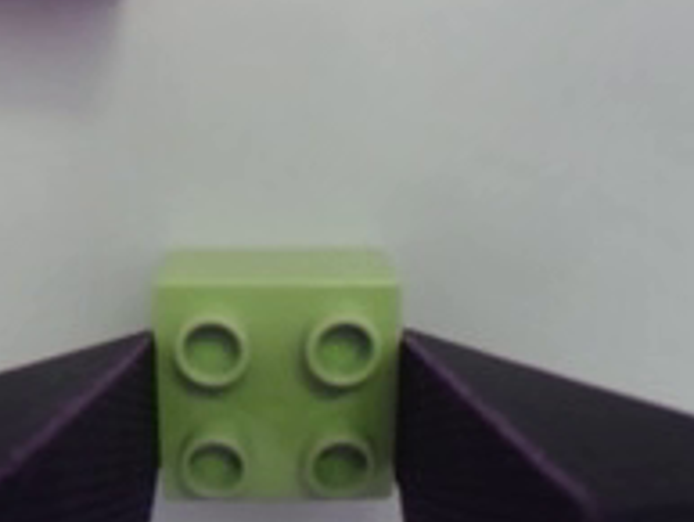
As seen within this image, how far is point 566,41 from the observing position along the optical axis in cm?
11.6

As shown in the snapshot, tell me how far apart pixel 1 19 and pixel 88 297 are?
1.70 inches

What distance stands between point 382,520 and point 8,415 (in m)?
0.081

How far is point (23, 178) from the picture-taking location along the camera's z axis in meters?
0.113

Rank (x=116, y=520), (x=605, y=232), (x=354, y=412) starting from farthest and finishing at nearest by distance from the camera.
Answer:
1. (x=605, y=232)
2. (x=354, y=412)
3. (x=116, y=520)

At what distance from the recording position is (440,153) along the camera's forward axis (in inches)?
4.64

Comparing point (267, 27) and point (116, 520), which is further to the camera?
point (267, 27)

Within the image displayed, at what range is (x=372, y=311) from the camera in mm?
100

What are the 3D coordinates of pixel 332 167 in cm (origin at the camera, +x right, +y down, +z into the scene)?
(-0.2, -1.3, 11.7)

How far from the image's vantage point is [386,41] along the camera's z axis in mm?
113

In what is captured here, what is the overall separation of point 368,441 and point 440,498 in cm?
2.0

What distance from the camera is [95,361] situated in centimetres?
8.5

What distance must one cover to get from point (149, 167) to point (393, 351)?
0.044 m

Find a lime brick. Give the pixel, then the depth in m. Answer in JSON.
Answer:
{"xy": [282, 372], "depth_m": 0.100}

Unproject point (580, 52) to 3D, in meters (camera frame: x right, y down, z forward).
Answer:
(0.036, -0.030, 0.116)

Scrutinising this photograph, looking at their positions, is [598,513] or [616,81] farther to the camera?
[616,81]

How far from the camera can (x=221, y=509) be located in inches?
5.03

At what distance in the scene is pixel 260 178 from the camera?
0.381ft
